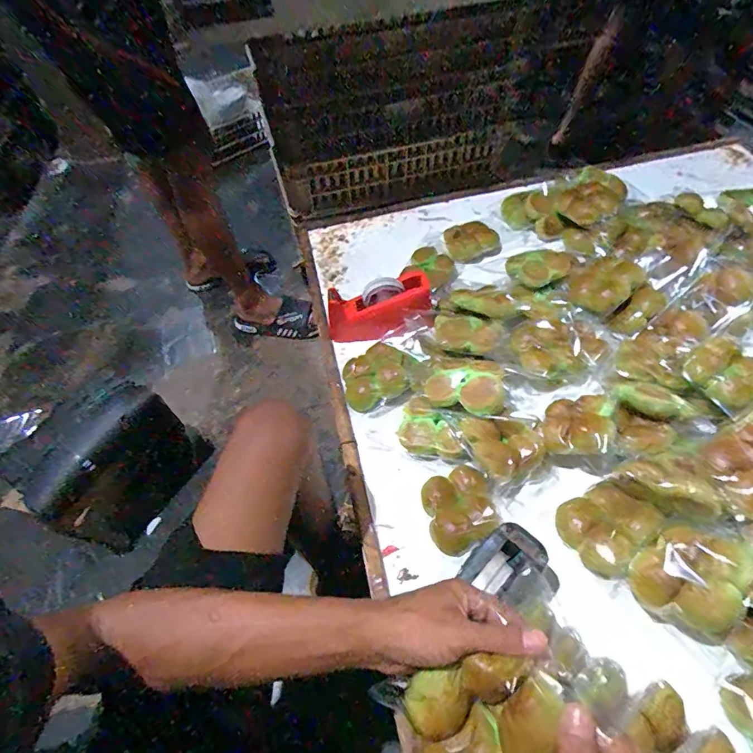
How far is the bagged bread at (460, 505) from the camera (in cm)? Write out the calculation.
Opposite edges: (436, 475), (462, 555)
Actual size ≈ 12.2 cm
Size in pixels = √((462 − 436)² + (555 − 475)²) = 84 px
Focal length ≈ 450 px
Distance from the camera = focal length × actual size / size in pixels = 450 × 12.2 / 84 = 65.4 cm
